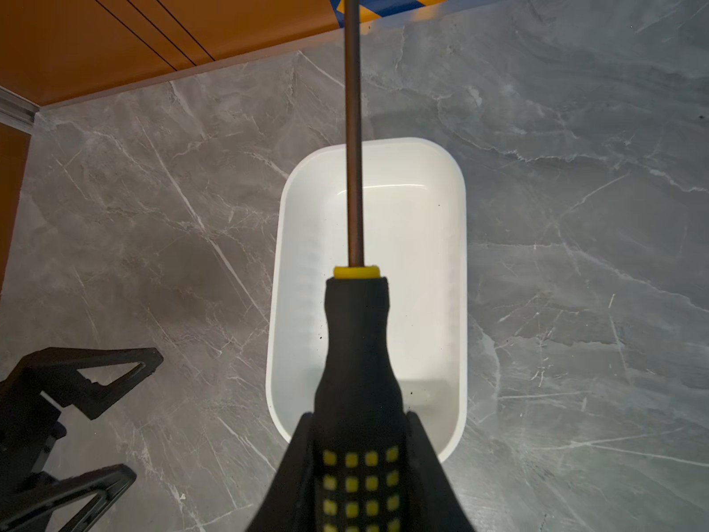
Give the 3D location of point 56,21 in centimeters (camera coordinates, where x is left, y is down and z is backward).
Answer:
(40.7, -31.6, -42.3)

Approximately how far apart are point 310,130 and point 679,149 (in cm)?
35.8

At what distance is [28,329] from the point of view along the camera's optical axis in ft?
1.623

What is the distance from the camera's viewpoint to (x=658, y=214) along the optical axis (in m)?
0.235

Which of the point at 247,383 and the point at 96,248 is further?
the point at 96,248

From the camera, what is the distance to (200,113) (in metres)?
0.430

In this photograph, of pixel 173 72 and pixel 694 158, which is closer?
pixel 694 158

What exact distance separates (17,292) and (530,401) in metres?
0.751

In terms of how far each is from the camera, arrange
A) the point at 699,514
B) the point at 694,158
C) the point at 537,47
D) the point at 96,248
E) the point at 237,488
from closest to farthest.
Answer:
the point at 699,514
the point at 694,158
the point at 537,47
the point at 237,488
the point at 96,248

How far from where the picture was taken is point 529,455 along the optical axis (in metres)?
0.247

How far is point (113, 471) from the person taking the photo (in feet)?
0.619

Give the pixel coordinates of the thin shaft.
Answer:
[353, 138]

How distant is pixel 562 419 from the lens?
0.242 meters

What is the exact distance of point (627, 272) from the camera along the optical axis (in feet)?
0.781

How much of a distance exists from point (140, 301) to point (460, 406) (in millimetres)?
423

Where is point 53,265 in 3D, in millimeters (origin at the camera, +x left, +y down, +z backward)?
(473, -2, -496)

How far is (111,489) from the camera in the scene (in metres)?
0.193

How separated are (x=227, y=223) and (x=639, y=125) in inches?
17.38

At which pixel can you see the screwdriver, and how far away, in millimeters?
[356,331], 79 millimeters
